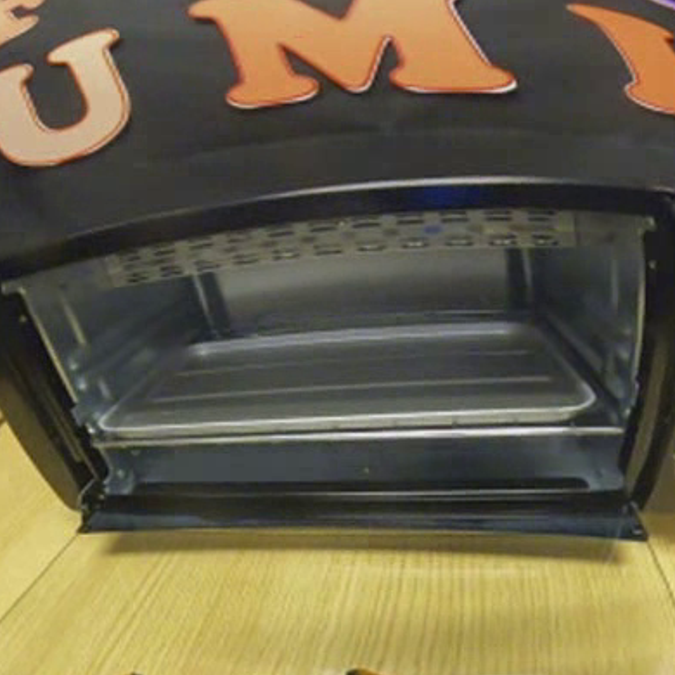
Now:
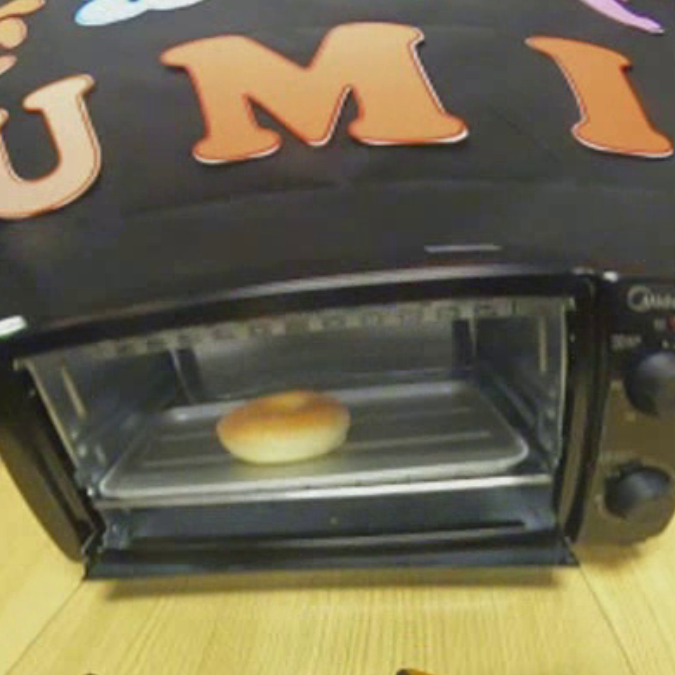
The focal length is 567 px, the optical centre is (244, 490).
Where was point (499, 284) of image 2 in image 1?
[566, 195]
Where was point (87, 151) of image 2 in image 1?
[115, 99]
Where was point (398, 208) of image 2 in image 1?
[446, 154]
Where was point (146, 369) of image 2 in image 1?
[163, 300]
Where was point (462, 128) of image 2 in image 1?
[510, 80]
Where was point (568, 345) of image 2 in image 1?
[646, 275]
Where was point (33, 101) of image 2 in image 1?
[58, 55]
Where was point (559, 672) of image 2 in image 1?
[618, 663]
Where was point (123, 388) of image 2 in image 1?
[136, 320]
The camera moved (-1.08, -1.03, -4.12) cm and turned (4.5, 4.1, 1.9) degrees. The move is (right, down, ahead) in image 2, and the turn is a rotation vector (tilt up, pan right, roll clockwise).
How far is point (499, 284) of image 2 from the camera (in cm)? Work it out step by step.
In image 1: (566, 195)
Lens distortion: too large to triangulate
Depth by eye ≈ 20.9 cm
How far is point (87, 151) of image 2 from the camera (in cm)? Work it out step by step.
In image 1: (115, 99)
Lens distortion: too large to triangulate
Depth by eye ≈ 65.5 cm
